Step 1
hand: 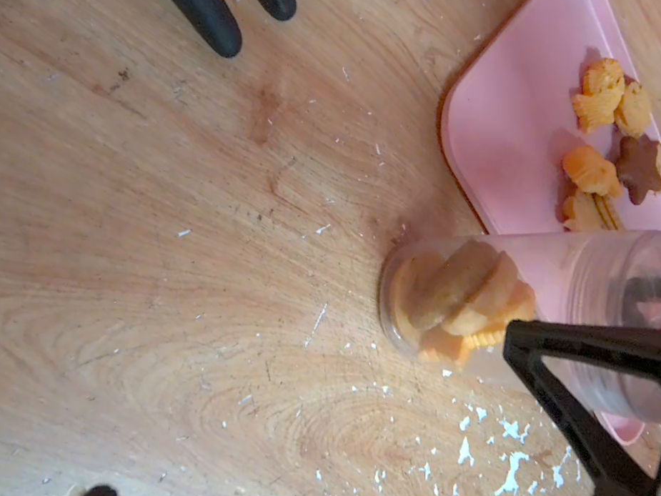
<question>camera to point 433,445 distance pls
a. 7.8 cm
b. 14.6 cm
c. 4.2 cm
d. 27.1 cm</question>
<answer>d</answer>
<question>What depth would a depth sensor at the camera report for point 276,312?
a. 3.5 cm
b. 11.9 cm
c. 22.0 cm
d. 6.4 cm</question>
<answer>c</answer>
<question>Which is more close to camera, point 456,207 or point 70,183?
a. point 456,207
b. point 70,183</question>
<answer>b</answer>
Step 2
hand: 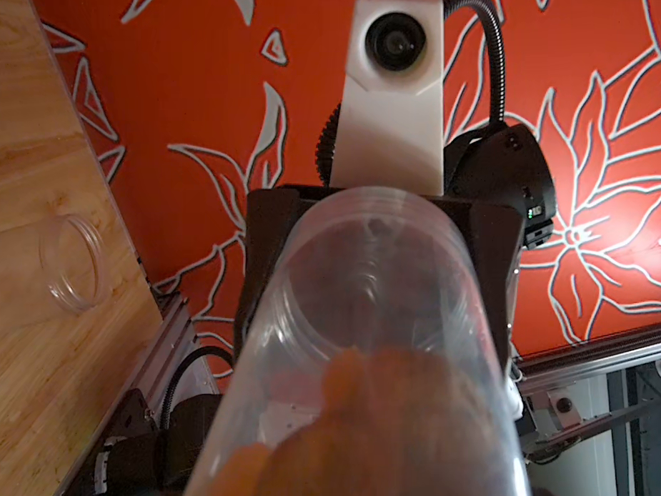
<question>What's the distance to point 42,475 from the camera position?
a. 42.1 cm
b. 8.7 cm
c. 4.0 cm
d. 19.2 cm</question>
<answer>a</answer>
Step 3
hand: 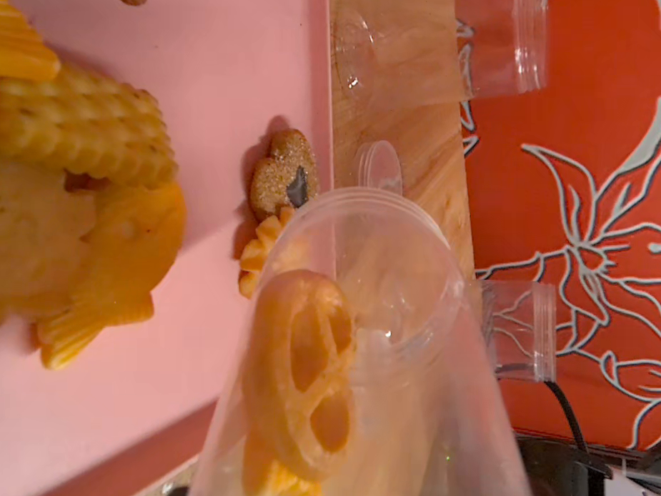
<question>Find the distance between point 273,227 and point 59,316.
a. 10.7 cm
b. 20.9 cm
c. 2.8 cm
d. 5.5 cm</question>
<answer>a</answer>
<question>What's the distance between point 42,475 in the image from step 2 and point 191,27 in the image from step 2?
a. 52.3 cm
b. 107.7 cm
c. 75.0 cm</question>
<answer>a</answer>
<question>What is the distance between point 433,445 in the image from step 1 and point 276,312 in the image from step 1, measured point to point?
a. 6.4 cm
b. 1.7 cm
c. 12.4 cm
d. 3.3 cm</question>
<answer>c</answer>
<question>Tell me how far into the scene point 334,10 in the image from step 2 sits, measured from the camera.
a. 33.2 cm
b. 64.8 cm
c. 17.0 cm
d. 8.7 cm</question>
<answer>b</answer>
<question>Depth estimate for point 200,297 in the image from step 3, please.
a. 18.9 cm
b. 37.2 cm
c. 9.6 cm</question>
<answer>a</answer>
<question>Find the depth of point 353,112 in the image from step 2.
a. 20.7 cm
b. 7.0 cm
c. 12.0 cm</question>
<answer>a</answer>
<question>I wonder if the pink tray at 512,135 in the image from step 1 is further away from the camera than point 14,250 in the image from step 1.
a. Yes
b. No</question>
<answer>a</answer>
